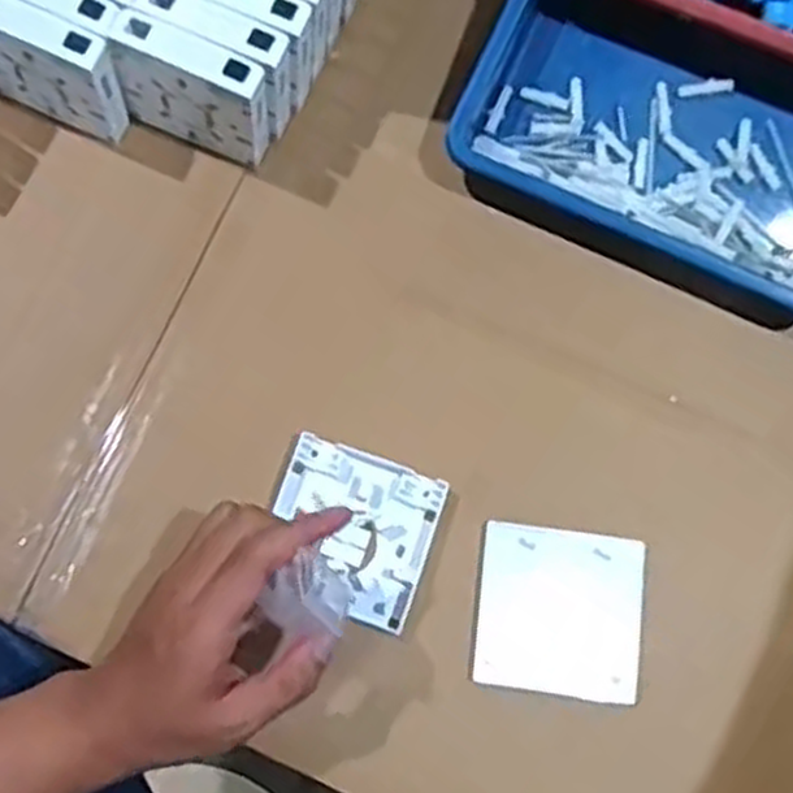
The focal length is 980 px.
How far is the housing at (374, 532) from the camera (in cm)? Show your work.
Endpoints: (271, 505), (428, 560)
Physical size ≈ 9.3 cm
Size in the image = √((428 - 271)² + (560 - 505)²) = 166 px
Depth = focal length × physical size / size in the image = 980 × 9.3 / 166 = 54.9 cm
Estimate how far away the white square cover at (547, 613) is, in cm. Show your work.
Endpoints: (477, 603), (642, 624)
Physical size ≈ 9.1 cm
Size in the image = √((642 - 477)² + (624 - 603)²) = 166 px
Depth = focal length × physical size / size in the image = 980 × 9.1 / 166 = 53.7 cm
